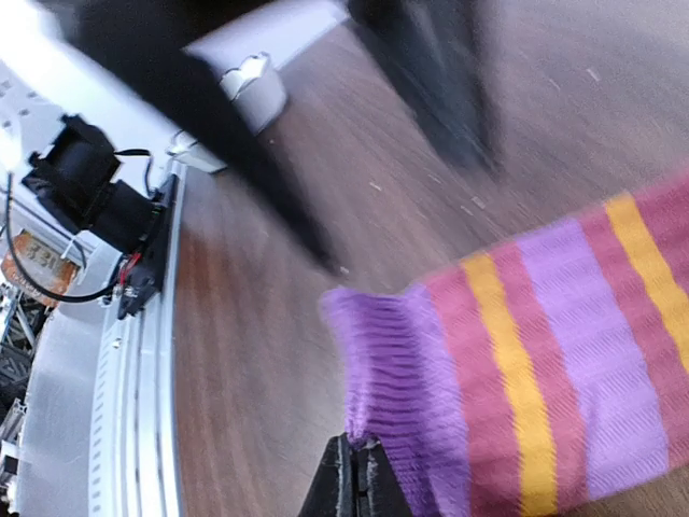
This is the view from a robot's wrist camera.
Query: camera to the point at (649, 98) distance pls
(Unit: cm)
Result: 11.3 cm.
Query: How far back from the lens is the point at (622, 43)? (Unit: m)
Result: 0.134 m.
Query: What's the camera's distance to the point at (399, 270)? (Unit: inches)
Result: 5.8 in.
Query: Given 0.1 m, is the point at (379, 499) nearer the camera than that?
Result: Yes.
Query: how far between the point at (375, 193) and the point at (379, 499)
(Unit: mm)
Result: 145 mm.
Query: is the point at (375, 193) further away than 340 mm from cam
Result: No.
